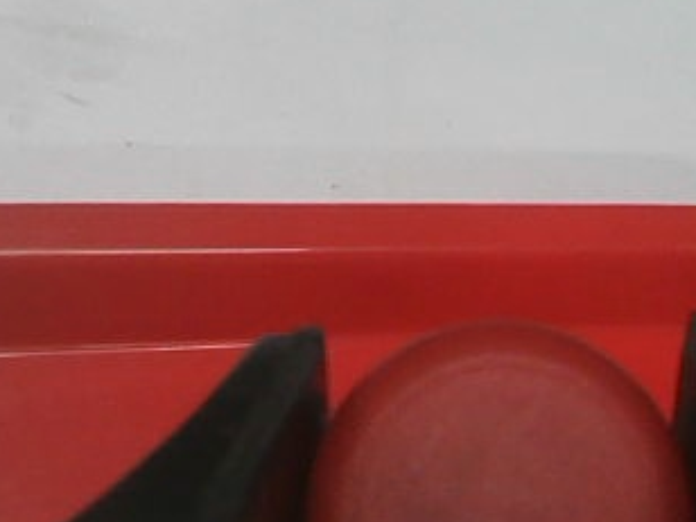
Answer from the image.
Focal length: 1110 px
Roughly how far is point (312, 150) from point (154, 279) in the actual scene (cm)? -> The distance is about 6.8 cm.
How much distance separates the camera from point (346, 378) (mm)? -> Maybe 282 mm.
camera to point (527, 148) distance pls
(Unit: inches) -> 12.7 in.
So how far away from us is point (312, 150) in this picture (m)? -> Around 0.310 m.
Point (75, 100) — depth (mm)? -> 304 mm, roughly.
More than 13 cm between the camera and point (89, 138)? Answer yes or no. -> yes
